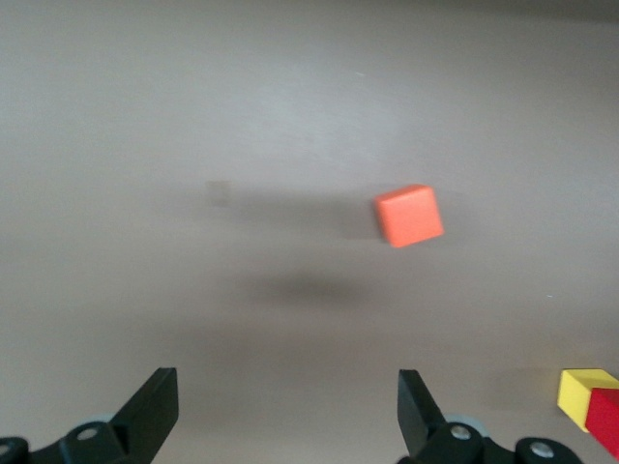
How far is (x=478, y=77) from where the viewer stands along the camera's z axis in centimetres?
38.0

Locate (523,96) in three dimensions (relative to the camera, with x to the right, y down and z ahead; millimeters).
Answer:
(218, -144, 383)

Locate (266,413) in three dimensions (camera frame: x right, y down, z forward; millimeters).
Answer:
(-57, 221, 465)

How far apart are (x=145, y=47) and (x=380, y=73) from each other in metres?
0.238

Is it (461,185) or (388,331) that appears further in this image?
(388,331)

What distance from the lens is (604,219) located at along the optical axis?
0.411 metres

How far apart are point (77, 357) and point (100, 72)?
32.9 centimetres

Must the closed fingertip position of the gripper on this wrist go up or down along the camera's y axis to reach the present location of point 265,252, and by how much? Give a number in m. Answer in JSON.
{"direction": "up", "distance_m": 0.044}

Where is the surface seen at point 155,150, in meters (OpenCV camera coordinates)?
(-0.167, -0.091, 0.396)

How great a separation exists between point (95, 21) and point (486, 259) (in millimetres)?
480

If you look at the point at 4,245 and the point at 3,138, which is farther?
the point at 4,245

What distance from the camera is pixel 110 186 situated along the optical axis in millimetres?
405

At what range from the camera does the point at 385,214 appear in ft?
1.205

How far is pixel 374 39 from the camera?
0.372 meters

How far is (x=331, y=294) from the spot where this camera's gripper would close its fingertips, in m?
0.269

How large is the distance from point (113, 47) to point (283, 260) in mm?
279

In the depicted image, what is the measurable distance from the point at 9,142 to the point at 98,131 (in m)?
0.096

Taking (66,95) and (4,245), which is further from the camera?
(4,245)

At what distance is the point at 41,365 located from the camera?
45.2 cm

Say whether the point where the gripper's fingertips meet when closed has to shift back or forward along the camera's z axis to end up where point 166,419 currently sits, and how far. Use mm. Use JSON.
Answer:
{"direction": "back", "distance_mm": 25}

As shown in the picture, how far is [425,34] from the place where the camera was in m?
0.371

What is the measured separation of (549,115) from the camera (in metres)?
0.387

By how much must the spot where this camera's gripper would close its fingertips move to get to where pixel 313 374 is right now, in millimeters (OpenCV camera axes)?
(12, 106, 289)

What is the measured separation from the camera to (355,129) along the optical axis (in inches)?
15.40

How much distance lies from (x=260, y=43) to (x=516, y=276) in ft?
1.236
